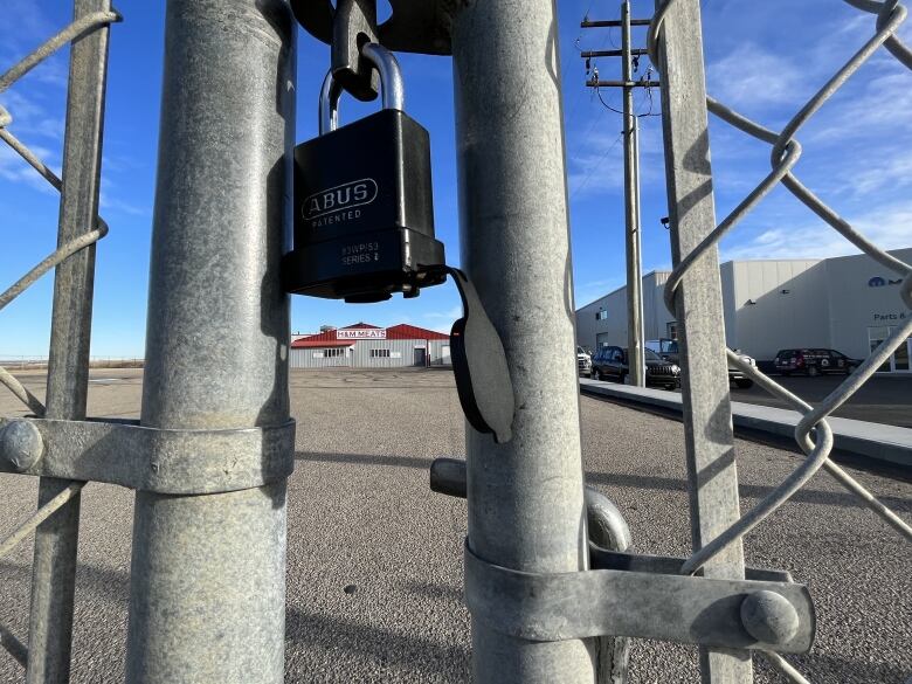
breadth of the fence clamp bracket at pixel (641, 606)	26 mm
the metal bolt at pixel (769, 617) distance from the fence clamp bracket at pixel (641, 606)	38 mm
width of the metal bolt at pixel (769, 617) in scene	19 mm
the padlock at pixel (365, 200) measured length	89 mm
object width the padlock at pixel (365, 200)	48 mm
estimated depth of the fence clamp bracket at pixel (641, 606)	190 mm
